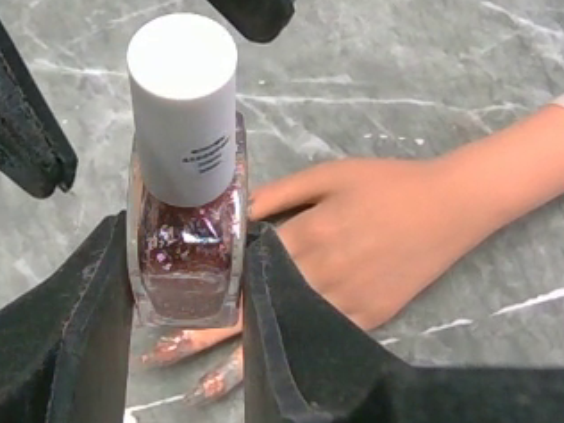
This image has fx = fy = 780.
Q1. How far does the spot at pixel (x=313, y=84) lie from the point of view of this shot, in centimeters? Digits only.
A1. 44.4

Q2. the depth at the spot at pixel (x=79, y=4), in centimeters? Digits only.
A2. 43.9

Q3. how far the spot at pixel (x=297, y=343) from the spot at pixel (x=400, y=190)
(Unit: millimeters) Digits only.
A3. 316

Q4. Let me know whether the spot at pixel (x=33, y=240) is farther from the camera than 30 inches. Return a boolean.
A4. false

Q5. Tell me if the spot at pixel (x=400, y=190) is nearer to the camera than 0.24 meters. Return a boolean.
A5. false

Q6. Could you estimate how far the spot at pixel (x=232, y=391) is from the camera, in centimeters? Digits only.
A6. 40.4

